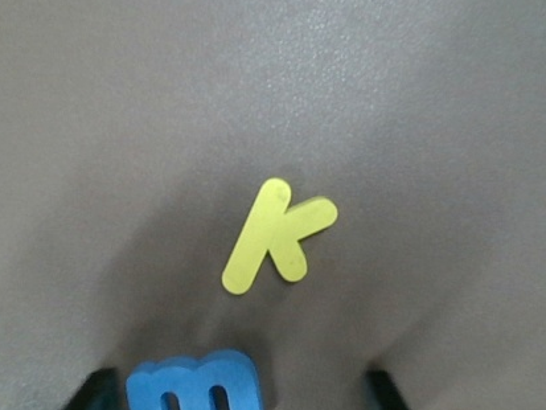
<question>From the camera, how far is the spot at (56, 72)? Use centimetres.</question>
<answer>It's about 14.2 cm away.</answer>
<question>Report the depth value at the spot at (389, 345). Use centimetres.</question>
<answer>It's about 14.7 cm away.</answer>
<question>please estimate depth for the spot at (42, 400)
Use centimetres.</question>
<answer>The spot at (42, 400) sits about 15.1 cm away.</answer>
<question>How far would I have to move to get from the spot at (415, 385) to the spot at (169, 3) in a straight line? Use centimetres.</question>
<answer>Just about 12.8 cm.</answer>
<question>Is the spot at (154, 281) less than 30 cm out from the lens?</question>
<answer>Yes</answer>
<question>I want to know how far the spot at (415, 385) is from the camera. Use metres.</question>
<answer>Somewhere near 0.147 m.</answer>
